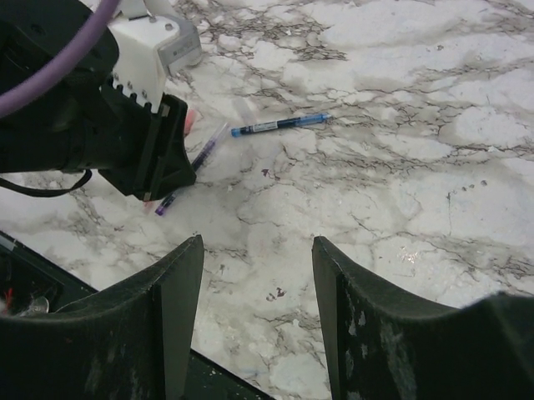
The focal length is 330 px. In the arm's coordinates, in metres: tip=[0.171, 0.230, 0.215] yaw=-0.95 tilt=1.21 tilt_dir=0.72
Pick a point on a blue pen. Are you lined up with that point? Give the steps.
Blue pen: at (318, 118)
Going straight down, the gripper lands at: (316, 283)
Offset right in the image: about 0.014 m
Offset up in the image: about 0.185 m
Image right, in the arm's axes = (cos(yaw), sin(yaw)) = (cos(-0.95), sin(-0.95)) = (0.582, -0.813)
Image up, in the arm's axes = (-sin(yaw), cos(yaw)) = (0.813, 0.582)
Move = offset right * image right + offset up * image up = 0.014 * (0.582, -0.813) + 0.185 * (0.813, 0.582) = (0.159, 0.096) m
Target = tip + move = (0.171, 0.230) + (0.159, 0.096) = (0.330, 0.326) m
Distance to move = sqrt(0.159^2 + 0.096^2) = 0.186 m
Lined up (within 0.02 m)? 0.186 >= 0.02, so no
